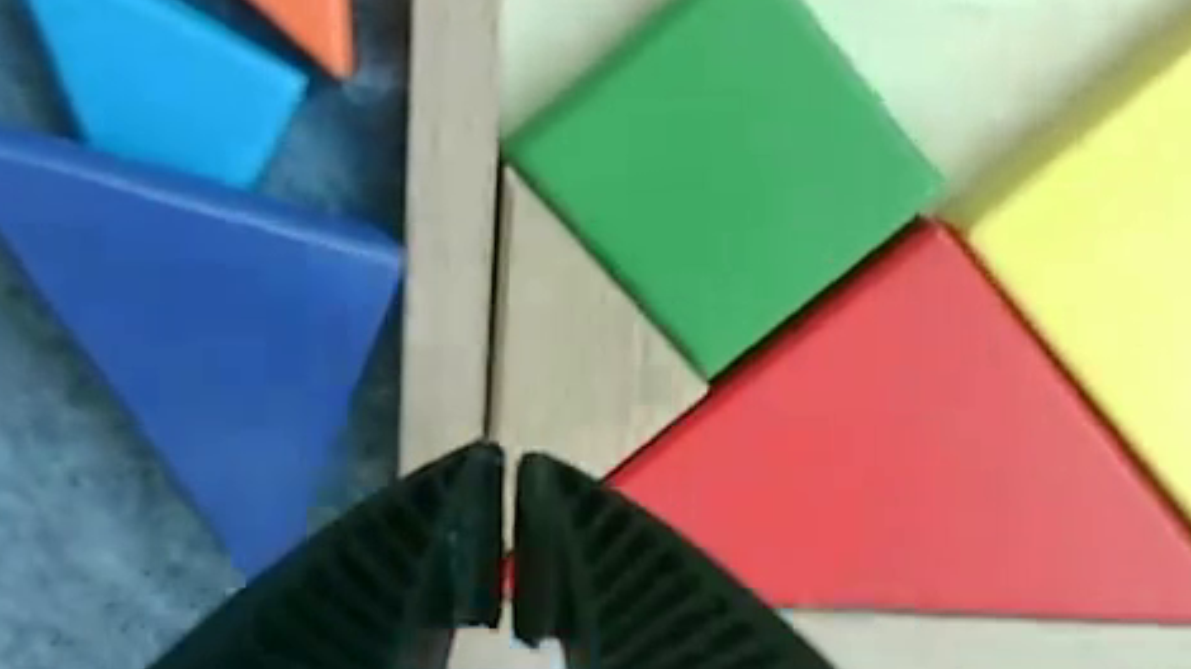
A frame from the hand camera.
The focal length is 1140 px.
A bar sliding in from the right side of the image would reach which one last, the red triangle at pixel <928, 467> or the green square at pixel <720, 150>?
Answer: The green square.
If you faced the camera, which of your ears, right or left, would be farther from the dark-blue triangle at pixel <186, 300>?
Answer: Left.
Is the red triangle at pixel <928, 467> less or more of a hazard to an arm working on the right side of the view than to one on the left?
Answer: More.
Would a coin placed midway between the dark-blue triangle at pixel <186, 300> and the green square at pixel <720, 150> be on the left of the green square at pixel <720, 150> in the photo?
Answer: Yes.
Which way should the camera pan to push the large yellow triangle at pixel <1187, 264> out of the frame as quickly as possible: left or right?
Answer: Left.
